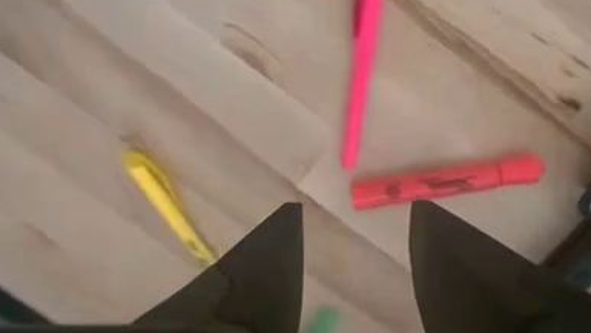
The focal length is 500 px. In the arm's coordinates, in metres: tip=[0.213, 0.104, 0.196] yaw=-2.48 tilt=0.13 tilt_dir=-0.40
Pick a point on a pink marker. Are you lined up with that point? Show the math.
Pink marker: pixel (361, 57)
Spot straight below the gripper: (352, 85)
Error right in the picture ≈ 0.006 m
Error up in the picture ≈ 0.017 m
Picture right, in the arm's axes = (cos(yaw), sin(yaw)) = (cos(-2.48), sin(-2.48)) = (-0.789, -0.614)
Picture up, in the arm's axes = (-sin(yaw), cos(yaw)) = (0.614, -0.789)
Move = error right * picture right + error up * picture up = 0.006 * (-0.789, -0.614) + 0.017 * (0.614, -0.789) = (0.006, -0.017) m
New position = tip + move = (0.213, 0.104) + (0.006, -0.017) = (0.219, 0.087) m
Length of the move = sqrt(0.006^2 + (-0.017)^2) = 0.018 m
Lined up (within 0.02 m)? 0.018 < 0.02, so yes
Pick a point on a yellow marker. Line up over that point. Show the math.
Yellow marker: pixel (166, 203)
Spot straight below the gripper: (352, 85)
Error right in the picture ≈ -0.121 m
Error up in the picture ≈ -0.077 m
Picture right, in the arm's axes = (cos(yaw), sin(yaw)) = (cos(-2.48), sin(-2.48)) = (-0.789, -0.614)
Picture up, in the arm's axes = (-sin(yaw), cos(yaw)) = (0.614, -0.789)
Move = error right * picture right + error up * picture up = -0.121 * (-0.789, -0.614) + (-0.077) * (0.614, -0.789) = (0.048, 0.135) m
New position = tip + move = (0.213, 0.104) + (0.048, 0.135) = (0.261, 0.239) m
Length of the move = sqrt(0.048^2 + 0.135^2) = 0.143 m
Lined up already (within 0.02 m)? 0.143 >= 0.02, so no
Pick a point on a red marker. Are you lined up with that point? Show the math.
Red marker: pixel (449, 181)
Spot straight below the gripper: (352, 85)
Error right in the picture ≈ 0.061 m
Error up in the picture ≈ -0.058 m
Picture right, in the arm's axes = (cos(yaw), sin(yaw)) = (cos(-2.48), sin(-2.48)) = (-0.789, -0.614)
Picture up, in the arm's axes = (-sin(yaw), cos(yaw)) = (0.614, -0.789)
Move = error right * picture right + error up * picture up = 0.061 * (-0.789, -0.614) + (-0.058) * (0.614, -0.789) = (-0.084, 0.008) m
New position = tip + move = (0.213, 0.104) + (-0.084, 0.008) = (0.129, 0.112) m
Length of the move = sqrt((-0.084)^2 + 0.008^2) = 0.084 m
Lined up (within 0.02 m)? 0.084 >= 0.02, so no
